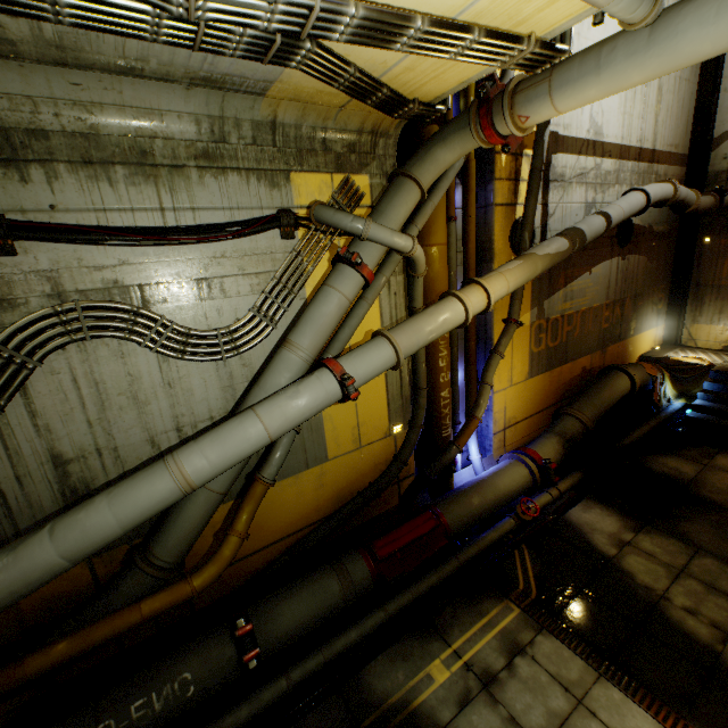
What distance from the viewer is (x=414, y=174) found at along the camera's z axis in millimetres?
5184

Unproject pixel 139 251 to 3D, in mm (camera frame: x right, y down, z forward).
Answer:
(-2616, -1305, 4238)

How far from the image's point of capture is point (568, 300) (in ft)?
30.8

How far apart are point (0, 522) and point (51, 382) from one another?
164cm

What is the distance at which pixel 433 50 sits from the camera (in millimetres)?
3408

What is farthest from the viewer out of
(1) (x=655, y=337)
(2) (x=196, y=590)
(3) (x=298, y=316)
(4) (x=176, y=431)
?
(1) (x=655, y=337)

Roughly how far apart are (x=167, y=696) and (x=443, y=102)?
824 centimetres

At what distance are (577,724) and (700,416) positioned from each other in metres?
9.30

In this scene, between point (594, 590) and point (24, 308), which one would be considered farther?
point (594, 590)

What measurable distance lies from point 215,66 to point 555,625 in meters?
7.97

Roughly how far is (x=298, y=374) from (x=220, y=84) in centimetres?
335

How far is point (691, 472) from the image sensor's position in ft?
26.5

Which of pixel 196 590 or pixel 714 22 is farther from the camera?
pixel 196 590

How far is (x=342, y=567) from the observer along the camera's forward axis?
554 cm

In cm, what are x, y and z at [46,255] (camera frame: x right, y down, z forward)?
(-333, -114, 381)

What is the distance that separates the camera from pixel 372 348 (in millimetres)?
4930

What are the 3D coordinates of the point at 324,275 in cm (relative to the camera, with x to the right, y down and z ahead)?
(-60, -135, 557)

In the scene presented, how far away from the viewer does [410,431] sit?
273 inches

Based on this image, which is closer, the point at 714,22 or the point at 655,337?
the point at 714,22

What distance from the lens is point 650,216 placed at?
10977 mm

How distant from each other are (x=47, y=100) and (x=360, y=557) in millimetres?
6698

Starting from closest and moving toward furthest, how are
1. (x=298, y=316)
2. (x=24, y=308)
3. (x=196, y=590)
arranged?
1. (x=24, y=308)
2. (x=196, y=590)
3. (x=298, y=316)

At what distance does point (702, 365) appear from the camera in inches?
434
